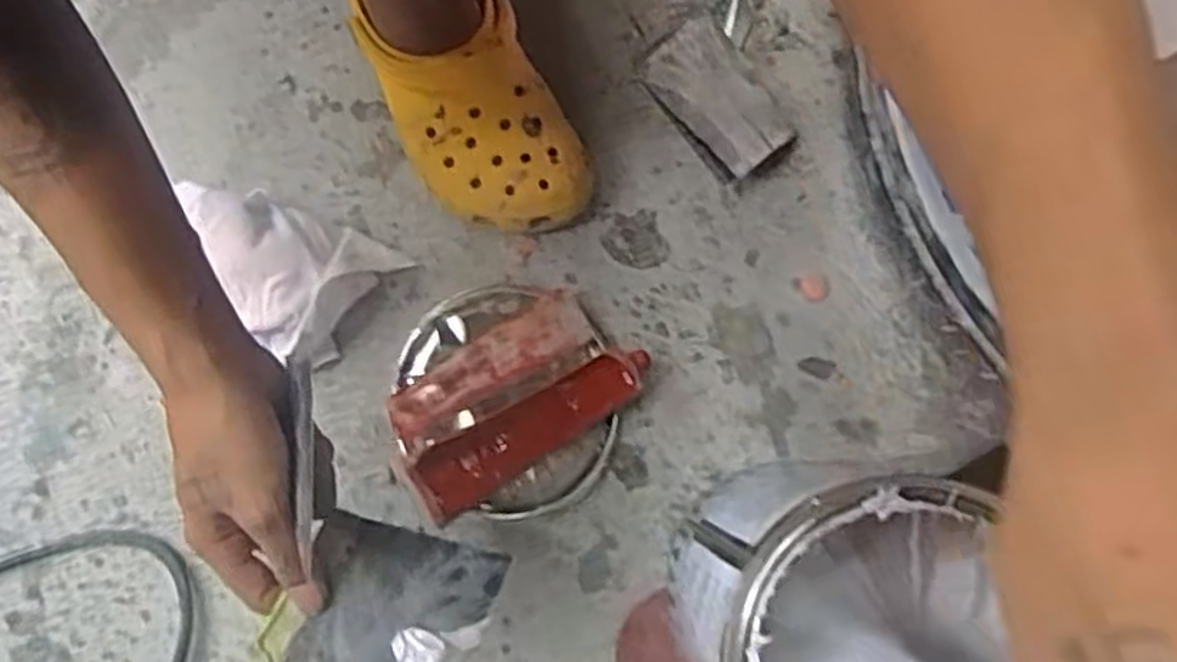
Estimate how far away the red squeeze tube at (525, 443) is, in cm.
56.5
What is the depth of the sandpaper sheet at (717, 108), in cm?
61.7
